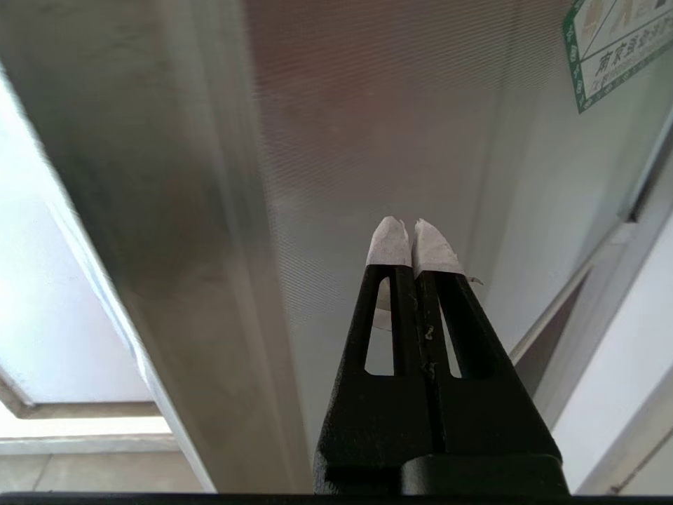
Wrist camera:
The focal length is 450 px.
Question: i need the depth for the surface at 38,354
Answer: about 117.3 centimetres

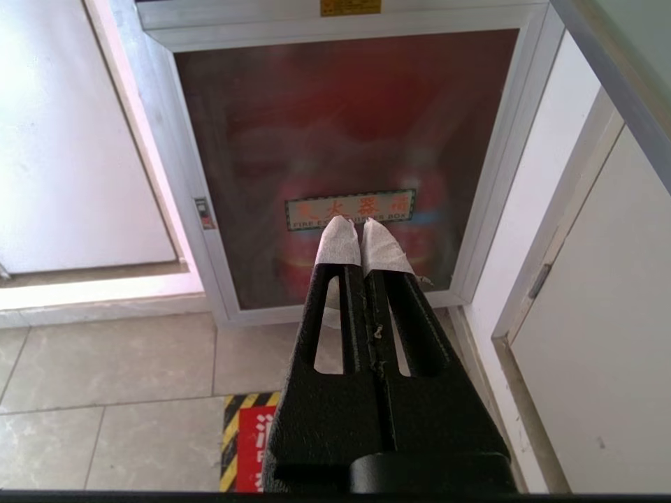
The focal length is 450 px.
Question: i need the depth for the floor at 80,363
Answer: about 132.9 centimetres

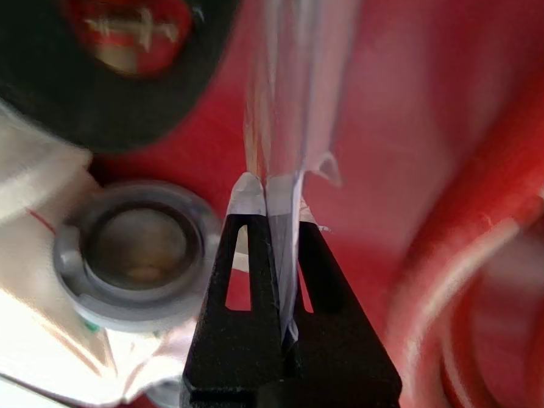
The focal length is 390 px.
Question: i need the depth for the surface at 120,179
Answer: about 26.9 centimetres

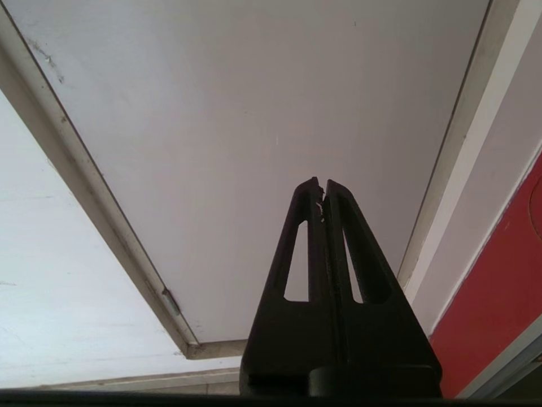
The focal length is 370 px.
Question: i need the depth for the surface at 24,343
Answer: about 90.1 centimetres

